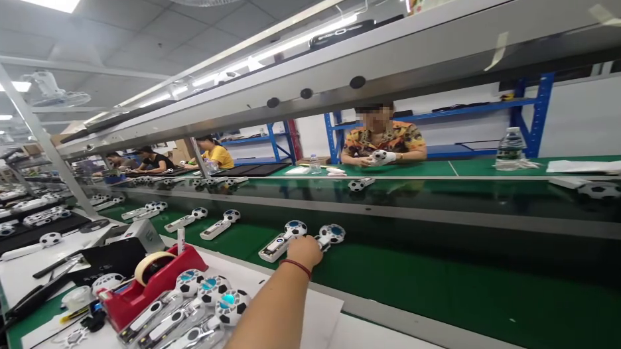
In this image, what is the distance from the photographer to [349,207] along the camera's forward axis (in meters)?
0.797

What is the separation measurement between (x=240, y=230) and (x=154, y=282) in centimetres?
34.7

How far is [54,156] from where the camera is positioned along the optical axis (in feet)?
2.738

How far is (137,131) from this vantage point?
0.464 metres

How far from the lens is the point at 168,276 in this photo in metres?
0.386

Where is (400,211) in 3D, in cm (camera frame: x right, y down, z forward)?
(28.3, 16.1, 76.1)

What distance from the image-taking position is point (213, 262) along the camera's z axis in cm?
51.3

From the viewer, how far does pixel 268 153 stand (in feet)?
16.913

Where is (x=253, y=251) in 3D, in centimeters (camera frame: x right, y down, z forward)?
(-15.9, 28.7, 56.3)

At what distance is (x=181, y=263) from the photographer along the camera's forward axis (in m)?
0.417

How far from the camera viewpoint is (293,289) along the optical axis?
29.3 centimetres

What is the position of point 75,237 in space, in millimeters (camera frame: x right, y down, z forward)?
(-1026, 370, 715)

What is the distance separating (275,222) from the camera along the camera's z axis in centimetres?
77.1
